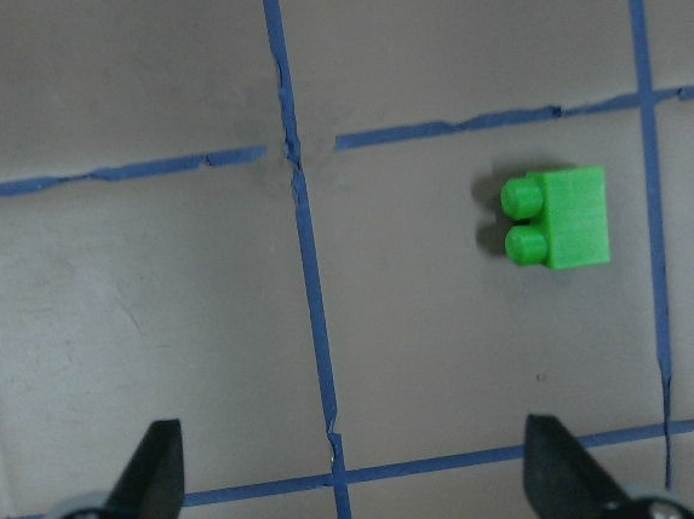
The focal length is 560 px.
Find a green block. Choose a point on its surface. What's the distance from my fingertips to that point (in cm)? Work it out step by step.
Where the fingertips would meet: at (350, 431), depth ≈ 16.0 cm
Green block: at (557, 207), depth ≈ 35.0 cm
Forward = object depth − fingertip depth = 35.0 − 16.0 = 19.0 cm
Right of the fingertips ≈ 14.3 cm
Down from the fingertips ≈ -7.1 cm
Straight-line distance = √(forward² + right² + down²) = √(19.0² + 14.3² + (-7.1)²) = 24.8 cm
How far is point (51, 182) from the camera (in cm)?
37.7
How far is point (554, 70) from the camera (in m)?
0.373
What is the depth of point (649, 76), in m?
0.374
